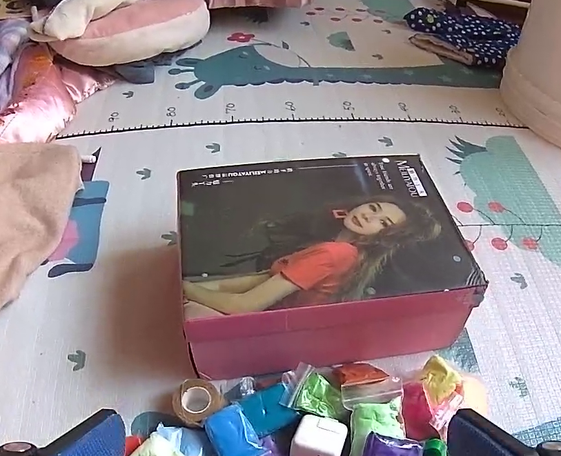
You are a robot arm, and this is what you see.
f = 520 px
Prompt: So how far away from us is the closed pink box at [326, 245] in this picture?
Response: 48.8cm.

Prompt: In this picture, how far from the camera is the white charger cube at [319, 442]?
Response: 41.9cm.

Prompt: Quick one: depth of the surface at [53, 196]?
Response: 64.5cm.

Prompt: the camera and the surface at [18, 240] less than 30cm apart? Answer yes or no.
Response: No.

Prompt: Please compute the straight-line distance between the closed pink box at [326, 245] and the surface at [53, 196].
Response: 38.5cm.

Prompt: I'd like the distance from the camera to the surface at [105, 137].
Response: 79.8cm.

